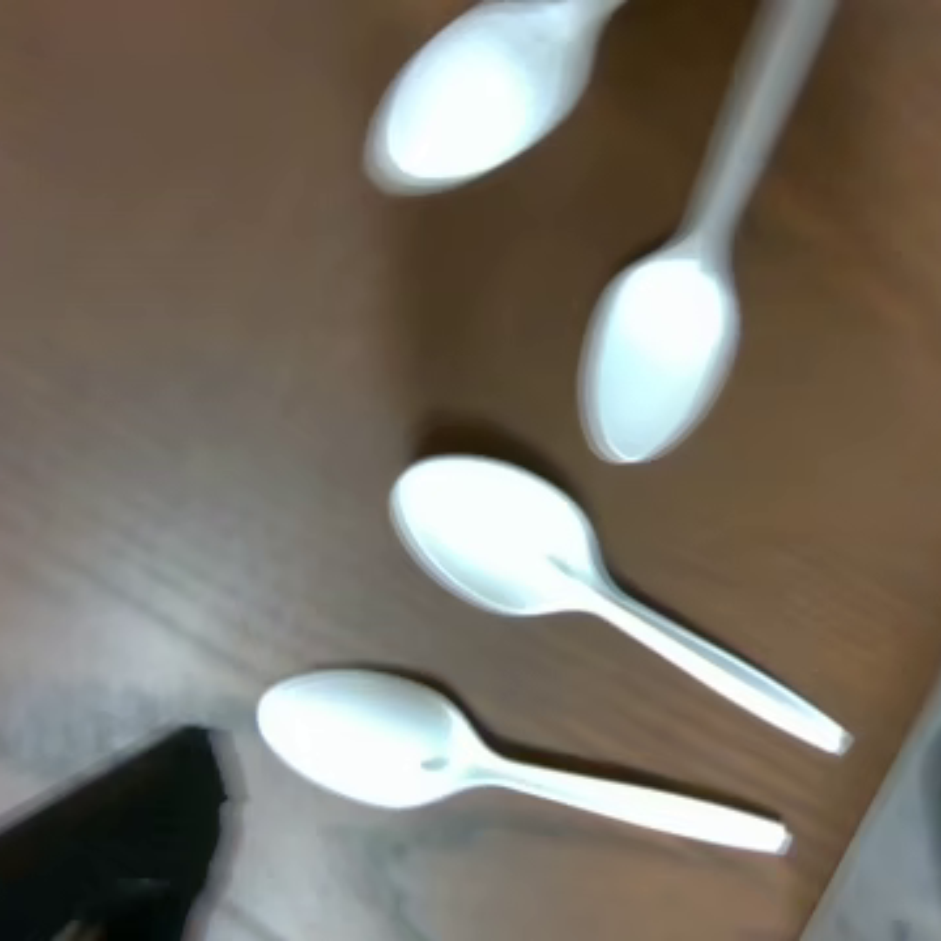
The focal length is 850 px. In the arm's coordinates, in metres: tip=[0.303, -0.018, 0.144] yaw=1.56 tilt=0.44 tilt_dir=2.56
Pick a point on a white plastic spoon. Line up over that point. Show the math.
White plastic spoon: at (495, 531)
Going straight down, the gripper lands at: (441, 547)
Error right in the picture ≈ 0.015 m
Error up in the picture ≈ 0.004 m
Picture right, in the arm's axes = (cos(yaw), sin(yaw)) = (cos(1.56), sin(1.56)) = (0.011, 1.000)
Picture up, in the arm's axes = (-sin(yaw), cos(yaw)) = (-1.000, 0.011)
Move = error right × picture right + error up × picture up = 0.015 × (0.011, 1.000) + 0.004 × (-1.000, 0.011) = (-0.004, 0.015) m
Goal = tip + move = (0.303, -0.018) + (-0.004, 0.015) = (0.299, -0.003) m
Length of the move = √((-0.004)² + 0.015²) = 0.016 m
Lined up already (within 0.02 m)? 0.016 < 0.02, so yes
